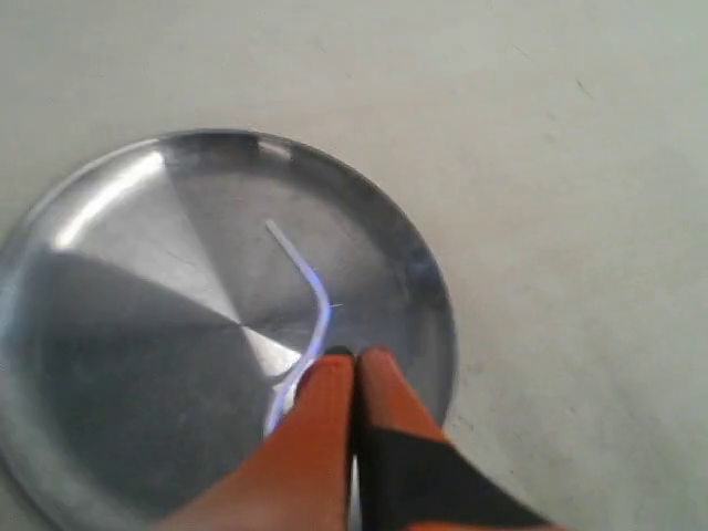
What distance is the point at (357, 410) from the camera at (centimetres)? Roughly is fine. Return JSON.
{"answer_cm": 10}
The point at (485, 190) nearer to the lens than the stick located at (323, 313)? Return JSON.
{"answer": false}
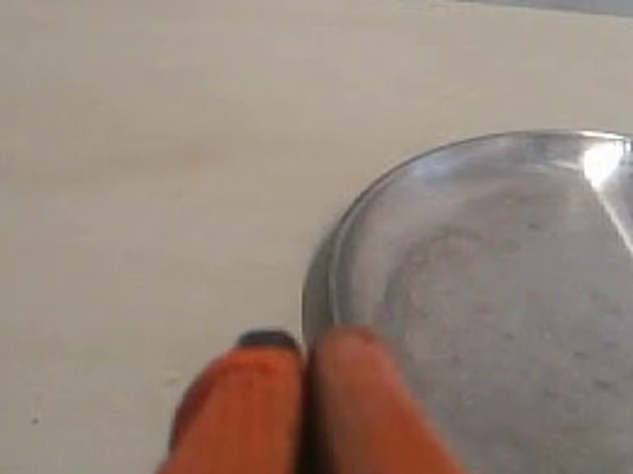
What distance is the plate located at (495, 324) from the camera at (centimetres)? Roughly is fine. Return JSON.
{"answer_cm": 44}
The point at (461, 237) nearer to the lens than the point at (183, 40)? Return JSON.
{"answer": true}
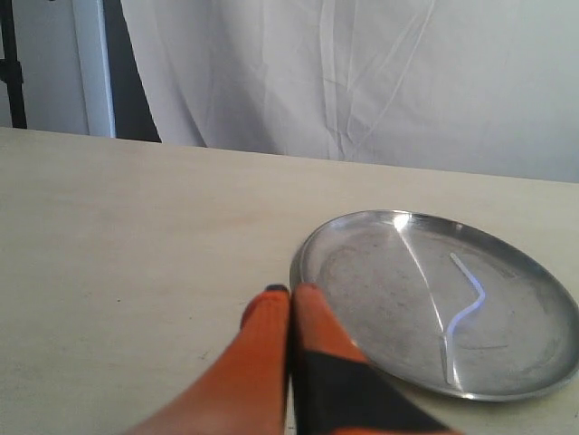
What distance is the plate located at (362, 273) from the camera at (centimetres)? Roughly is fine. Return JSON.
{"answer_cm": 45}
The point at (85, 314) nearer to the lens than the point at (340, 89)? Return JSON.
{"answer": true}
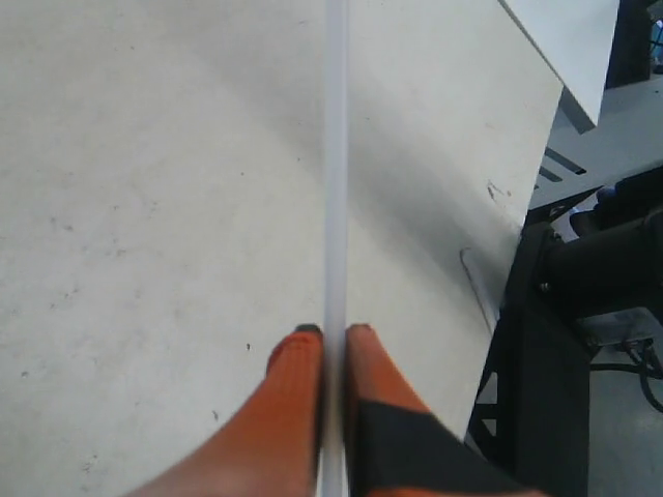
What distance is the dark stand located at (580, 312) from the camera at (centimetres)? Roughly is fine. Return JSON.
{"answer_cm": 43}
The point at (160, 237) nearer to the lens than the point at (41, 407)? Return JSON.
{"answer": false}
